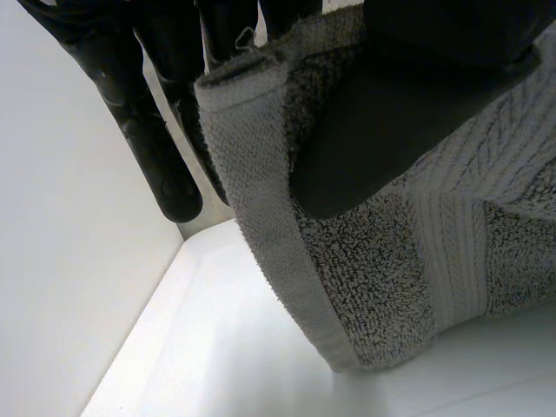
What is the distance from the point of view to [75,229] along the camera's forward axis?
15.83 inches

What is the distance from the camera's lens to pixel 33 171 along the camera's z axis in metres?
0.375

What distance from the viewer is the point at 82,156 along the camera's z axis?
47.1cm

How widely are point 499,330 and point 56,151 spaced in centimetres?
49.1

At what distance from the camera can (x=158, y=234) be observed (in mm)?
604

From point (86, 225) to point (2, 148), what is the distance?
122mm

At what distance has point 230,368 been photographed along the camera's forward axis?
284mm

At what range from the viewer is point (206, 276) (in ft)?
1.579

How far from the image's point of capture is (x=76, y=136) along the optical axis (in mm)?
474

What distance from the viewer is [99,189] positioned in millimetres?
480

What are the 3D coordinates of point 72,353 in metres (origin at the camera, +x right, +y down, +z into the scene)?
(-0.203, 0.140, 0.332)

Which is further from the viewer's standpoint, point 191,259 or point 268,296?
point 191,259

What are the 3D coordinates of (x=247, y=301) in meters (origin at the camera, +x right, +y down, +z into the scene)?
(-0.035, 0.099, 0.374)

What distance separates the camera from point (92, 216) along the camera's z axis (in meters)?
0.443

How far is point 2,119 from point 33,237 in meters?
0.134

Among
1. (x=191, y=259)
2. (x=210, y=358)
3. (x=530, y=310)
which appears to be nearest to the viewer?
(x=530, y=310)

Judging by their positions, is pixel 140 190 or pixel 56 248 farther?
pixel 140 190

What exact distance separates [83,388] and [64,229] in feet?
0.564

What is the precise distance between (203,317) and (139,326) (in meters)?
0.101

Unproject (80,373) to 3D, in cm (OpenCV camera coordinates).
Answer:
(-19.4, 15.9, 33.1)

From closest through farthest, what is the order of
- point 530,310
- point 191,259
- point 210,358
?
point 530,310 < point 210,358 < point 191,259

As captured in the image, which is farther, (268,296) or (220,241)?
(220,241)

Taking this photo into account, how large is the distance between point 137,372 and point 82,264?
0.145 metres
